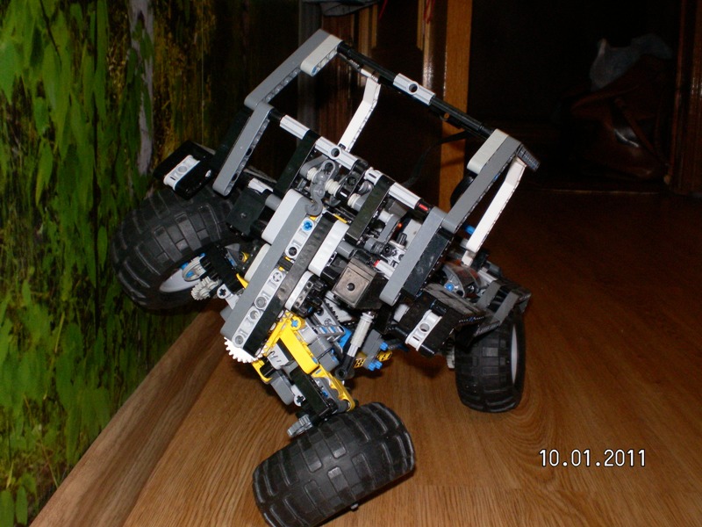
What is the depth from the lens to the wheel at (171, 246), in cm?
53.5
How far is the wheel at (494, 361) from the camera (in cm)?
72.0
